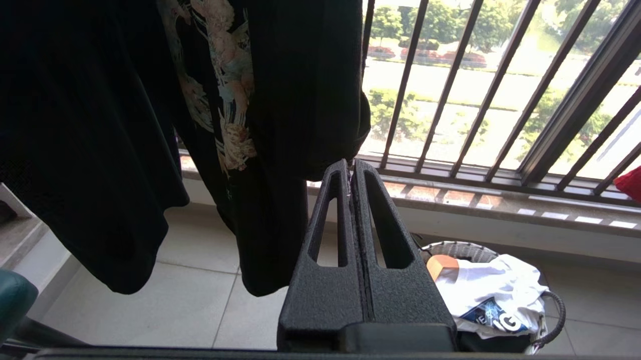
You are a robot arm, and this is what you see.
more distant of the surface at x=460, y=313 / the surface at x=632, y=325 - The surface at x=632, y=325
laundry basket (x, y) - x=466, y=247
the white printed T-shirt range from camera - 0.776 m
